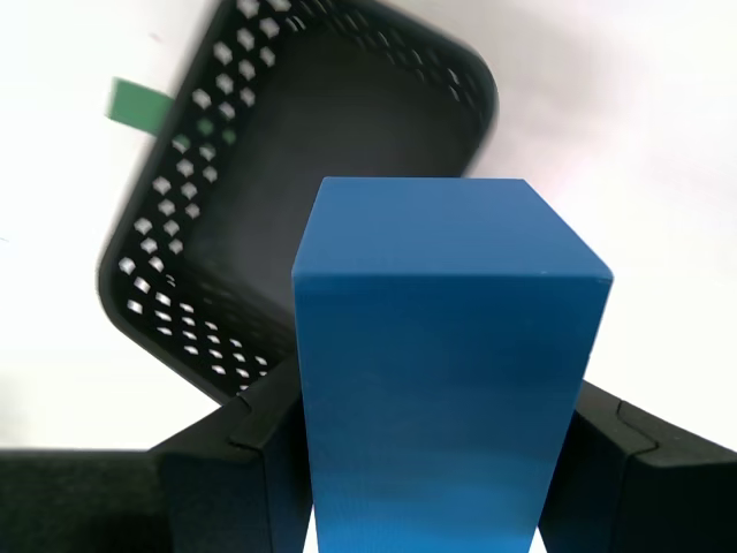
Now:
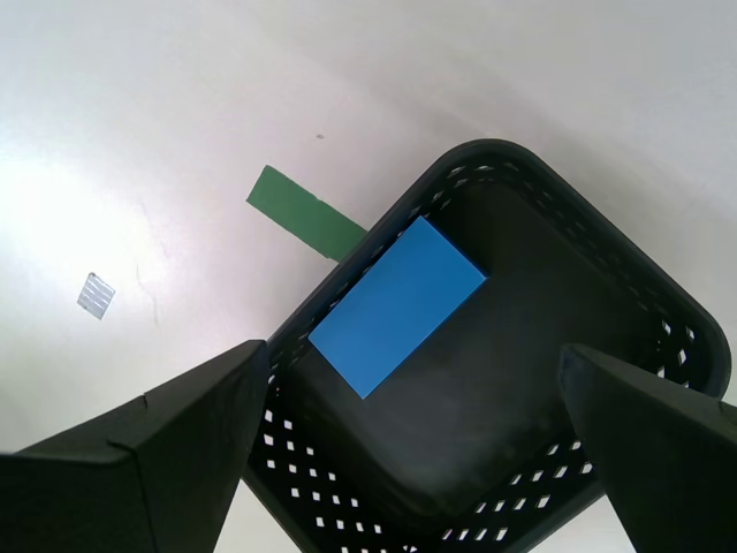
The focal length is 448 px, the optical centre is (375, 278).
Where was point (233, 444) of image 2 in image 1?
on the gripper
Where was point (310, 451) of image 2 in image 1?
[211, 323]
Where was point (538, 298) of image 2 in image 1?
[371, 116]
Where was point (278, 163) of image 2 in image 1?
[121, 73]
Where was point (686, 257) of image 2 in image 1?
[485, 36]
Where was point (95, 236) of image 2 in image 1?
out of view
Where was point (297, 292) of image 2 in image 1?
hidden
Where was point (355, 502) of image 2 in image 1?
[263, 358]
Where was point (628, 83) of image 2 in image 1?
out of view
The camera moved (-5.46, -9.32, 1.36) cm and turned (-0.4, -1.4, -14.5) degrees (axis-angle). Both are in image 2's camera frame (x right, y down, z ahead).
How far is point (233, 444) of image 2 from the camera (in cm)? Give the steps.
Same point in image 1: it moves with the camera, so can't triangulate
Depth ≈ 8.6 cm
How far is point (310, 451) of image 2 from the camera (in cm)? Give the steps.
Same point in image 1: (211, 323)
Lens distortion: small
With the camera's turn undone = (211, 323) rotated by (0.4, 1.4, 14.5) degrees = (218, 279)
Shift in y = 279 - 451 = -172 px
Pixels from centre = 279 - 278 = 1 px
Depth = (focal length × move down - pixels from centre × move ahead) / shift = (448 × (-9.32) - 1 × 1.36) / (-172) = (-4175.36 - 1.36) / (-172) = -4176.72 / (-172) = 24.3 cm
